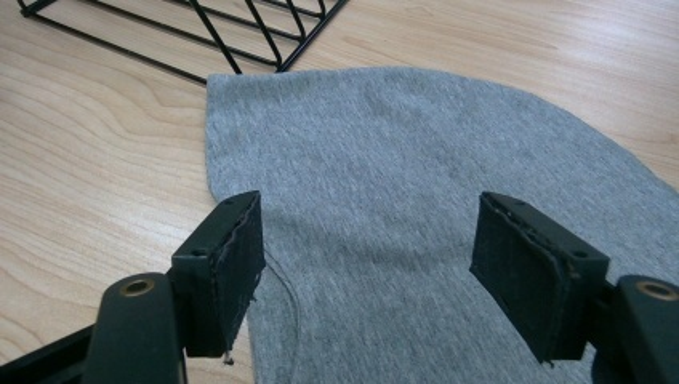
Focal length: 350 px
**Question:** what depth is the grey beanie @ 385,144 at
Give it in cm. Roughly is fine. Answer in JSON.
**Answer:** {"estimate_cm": 19}

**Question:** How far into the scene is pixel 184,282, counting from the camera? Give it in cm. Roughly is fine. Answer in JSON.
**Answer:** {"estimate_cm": 7}

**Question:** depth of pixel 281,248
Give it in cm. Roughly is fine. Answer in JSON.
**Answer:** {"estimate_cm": 15}

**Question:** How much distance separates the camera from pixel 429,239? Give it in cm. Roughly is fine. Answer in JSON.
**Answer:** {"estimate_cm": 16}

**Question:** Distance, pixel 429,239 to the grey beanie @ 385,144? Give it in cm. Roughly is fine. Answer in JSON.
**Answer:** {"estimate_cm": 6}

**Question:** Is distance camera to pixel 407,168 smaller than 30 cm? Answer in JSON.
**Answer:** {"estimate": true}

